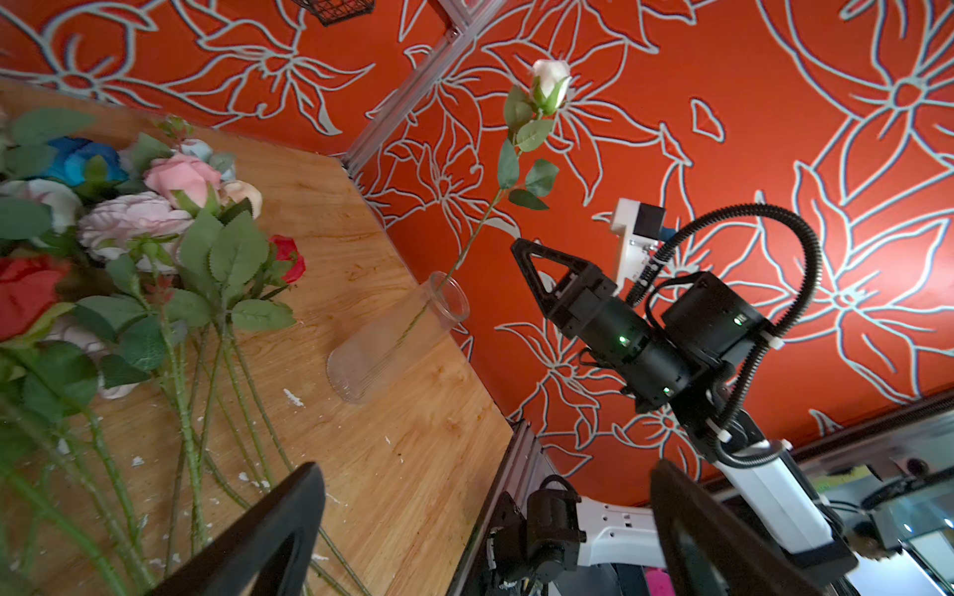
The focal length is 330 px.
Which way does the red rose at pixel x=283, y=243 slide in the picture if it's pulled toward the white rosebud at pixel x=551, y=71, left or right? Return JSON.
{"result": "right"}

Suppose the pink bloom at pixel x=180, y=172 gets flicked horizontally so it leaves the picture as soon as possible. Does it go right or left? Return JSON.
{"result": "left"}

With only leftward moves allowed in the camera's view, which of the vase or the white rosebud should be moved to close the gap between them? Return JSON.
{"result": "the white rosebud"}

Looking through the wrist camera, on which side of the gripper would you find the red rose at pixel x=283, y=243: left or right? Return JSON.
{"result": "left"}

Does the pink bloom sit sideways between the vase and the image's left edge? Return JSON.
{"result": "yes"}

